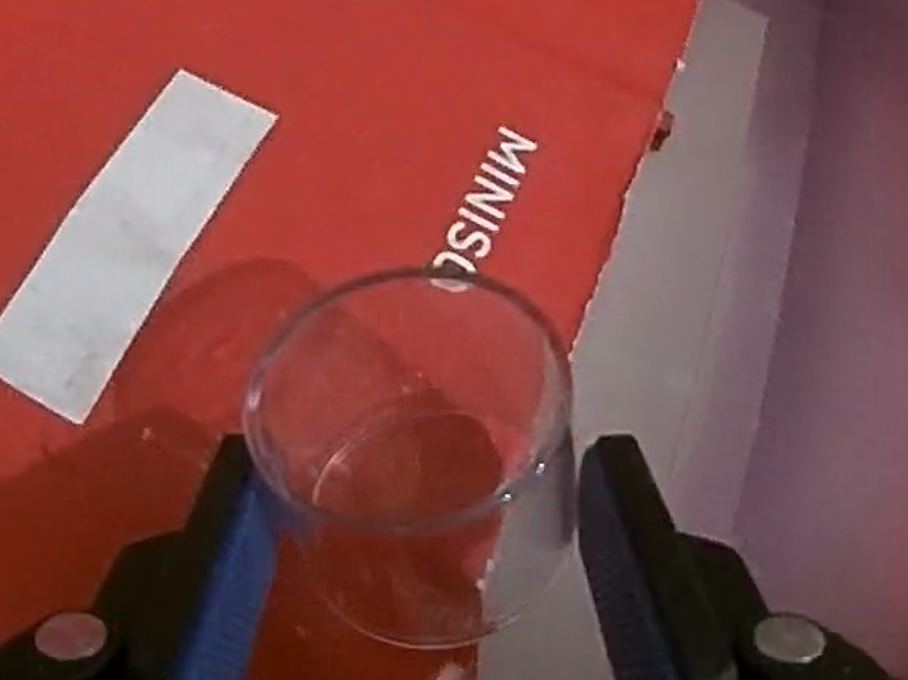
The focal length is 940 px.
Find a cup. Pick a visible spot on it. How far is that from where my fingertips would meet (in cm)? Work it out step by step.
Where the fingertips would meet: pixel (432, 483), depth: about 12.9 cm
Cup: pixel (409, 436), depth: about 14.2 cm
Ahead = object depth - fingertip depth = 14.2 - 12.9 = 1.3 cm
Right of the fingertips: about -0.3 cm
Down from the fingertips: about -0.4 cm
Straight-line distance = sqrt(ahead^2 + right^2 + down^2) = sqrt(1.3^2 + (-0.3)^2 + (-0.4)^2) = 1.4 cm
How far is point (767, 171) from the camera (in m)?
0.19
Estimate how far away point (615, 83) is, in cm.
18.6
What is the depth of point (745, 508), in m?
0.15
